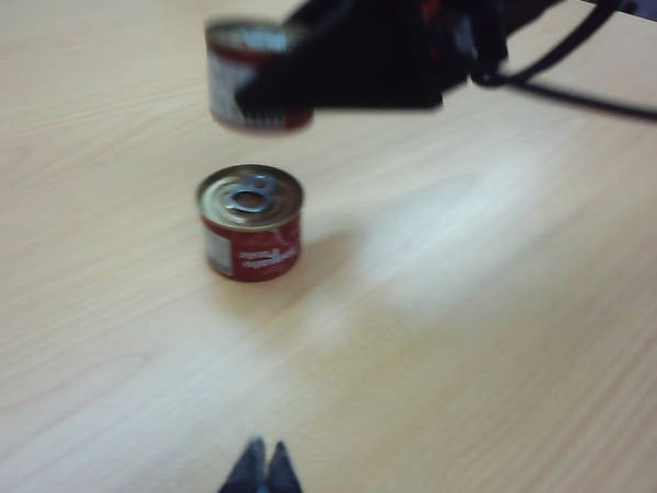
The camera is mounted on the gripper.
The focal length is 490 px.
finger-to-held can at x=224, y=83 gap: 180 millimetres
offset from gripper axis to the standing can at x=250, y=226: 23 millimetres to the left and 20 millimetres down
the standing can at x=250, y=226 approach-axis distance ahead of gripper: 149 millimetres
